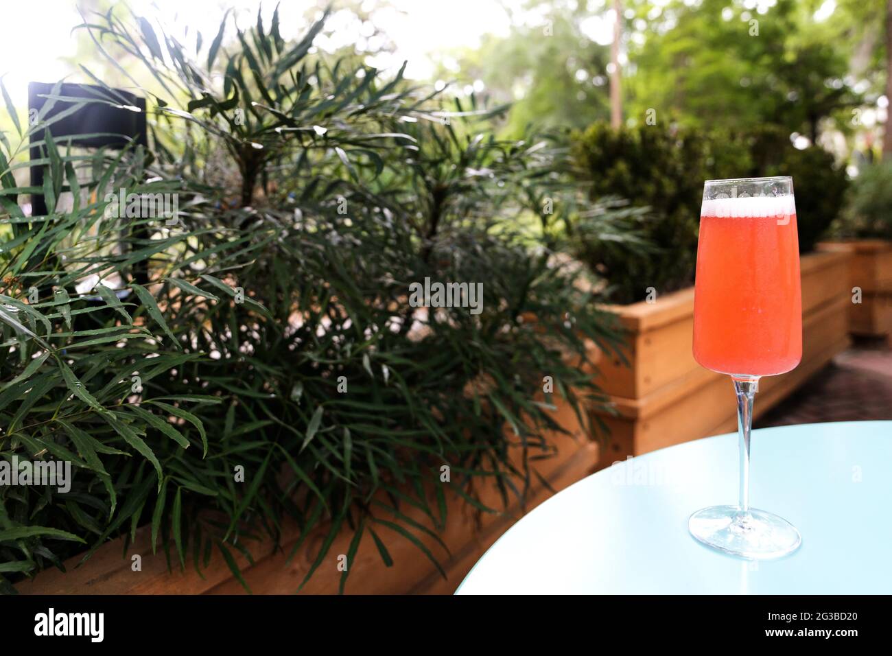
How far is it from pixel (124, 561) over to the glass stem at (744, 429)? [cm] Tell me briefly.
Answer: Somewhere around 44.8cm.
What's the spatial distance between pixel (775, 200) and the champagne flute glass at (746, 333)? [cm] Answer in a sentence.
Answer: It's about 8.3cm.
How far away does the glass stem at (744, 429) sit from the point where this was shot? [cm] Tell me briefly.
Answer: Approximately 51.2cm.
Compute the depth of the champagne flute glass at (746, 333) in camera coordinates. [cm] Tell me briefly.
Answer: Around 54.5cm.
what depth is pixel (697, 537) at
[cm] Tell me briefly.
Answer: 50.2cm or so.
So how far away from us is pixel (202, 443) in this picture? [cm] Tell me briefly.
Answer: Close to 67.5cm.
Between pixel (124, 561) and pixel (775, 200), which is at greater depth? Answer in a sentence.
Answer: The farther one is pixel (124, 561).
